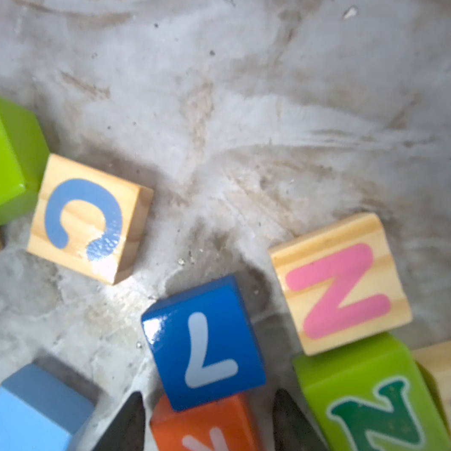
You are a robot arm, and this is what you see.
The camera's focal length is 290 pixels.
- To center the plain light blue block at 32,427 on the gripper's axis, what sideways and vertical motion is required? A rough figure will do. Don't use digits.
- Left by six centimetres, down by zero centimetres
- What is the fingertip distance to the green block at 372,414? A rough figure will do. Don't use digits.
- Five centimetres
